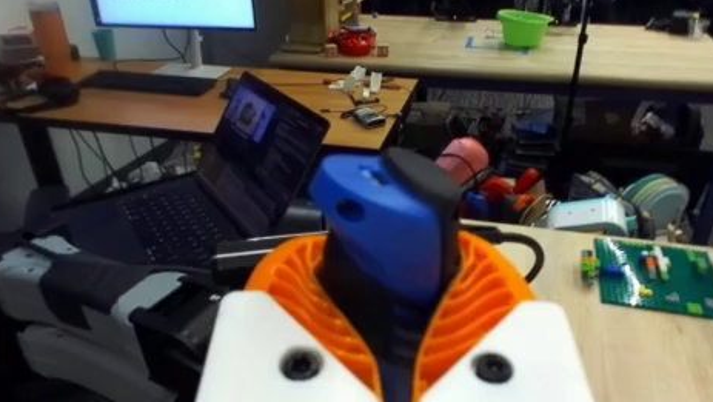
Query: What's the range from the camera to the spot at pixel column 624, row 113?
Result: 2.56 m
Query: nearer the camera? the spot at pixel column 512, row 214 or the spot at pixel column 91, row 67
Result: the spot at pixel column 512, row 214
Query: Estimate how far from the lens the spot at pixel column 330, row 70 is.
Result: 2.20 m
Query: how far between the spot at pixel column 330, row 70 and the spot at pixel column 2, row 26
Result: 1.24 m
Query: What depth would a depth sensor at the camera report for the spot at pixel column 154, row 102?
Result: 1.83 m
Query: I want to know how far the spot at pixel column 91, row 67 is from the spot at pixel column 624, row 113.
Result: 2.27 m
Query: Depth estimate for the spot at pixel column 655, row 162, please.
Result: 2.03 m
Query: What's the camera depth reading for the spot at pixel column 2, row 26?
Result: 2.21 m
